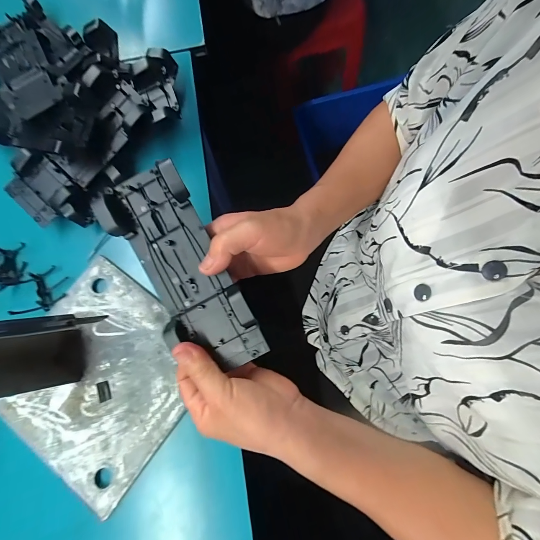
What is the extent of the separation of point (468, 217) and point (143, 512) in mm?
398

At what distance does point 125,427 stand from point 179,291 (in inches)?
6.46

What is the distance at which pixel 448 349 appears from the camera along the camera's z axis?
18.7 cm

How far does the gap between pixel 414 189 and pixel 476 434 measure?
193 mm

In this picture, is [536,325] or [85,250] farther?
[85,250]

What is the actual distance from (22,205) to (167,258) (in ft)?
0.753

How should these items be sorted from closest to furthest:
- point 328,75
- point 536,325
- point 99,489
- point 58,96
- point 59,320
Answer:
point 536,325 → point 59,320 → point 99,489 → point 58,96 → point 328,75

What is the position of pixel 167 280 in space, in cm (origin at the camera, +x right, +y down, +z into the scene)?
(-9.5, 1.0, 25.7)

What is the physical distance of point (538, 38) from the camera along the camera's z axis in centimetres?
15.3

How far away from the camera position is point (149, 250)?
0.256 meters

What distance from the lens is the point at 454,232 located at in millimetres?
195

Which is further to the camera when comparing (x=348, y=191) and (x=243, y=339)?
(x=348, y=191)

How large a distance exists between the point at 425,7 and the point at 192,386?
189.4 centimetres

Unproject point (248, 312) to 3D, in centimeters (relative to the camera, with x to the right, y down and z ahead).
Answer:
(-1.8, 3.6, 23.6)

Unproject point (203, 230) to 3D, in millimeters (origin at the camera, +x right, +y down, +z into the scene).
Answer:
(-60, -36, 251)

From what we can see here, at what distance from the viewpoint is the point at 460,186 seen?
0.616 feet

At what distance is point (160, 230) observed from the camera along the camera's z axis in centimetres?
25.5

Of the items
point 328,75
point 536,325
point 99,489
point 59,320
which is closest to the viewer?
point 536,325

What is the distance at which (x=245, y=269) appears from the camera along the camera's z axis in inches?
11.77

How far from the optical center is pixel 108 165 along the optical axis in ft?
1.099

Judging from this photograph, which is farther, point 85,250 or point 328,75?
point 328,75

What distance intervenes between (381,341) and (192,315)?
234 millimetres

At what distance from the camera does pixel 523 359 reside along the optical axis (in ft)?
0.499
